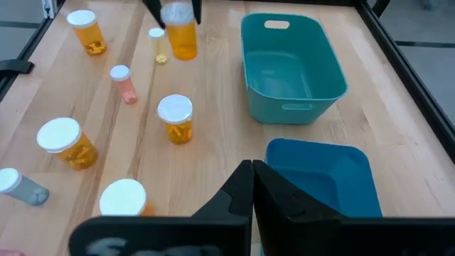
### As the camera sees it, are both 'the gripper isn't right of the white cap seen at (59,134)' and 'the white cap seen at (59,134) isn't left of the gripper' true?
No

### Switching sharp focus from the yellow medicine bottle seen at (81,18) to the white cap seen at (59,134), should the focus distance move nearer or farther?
Nearer

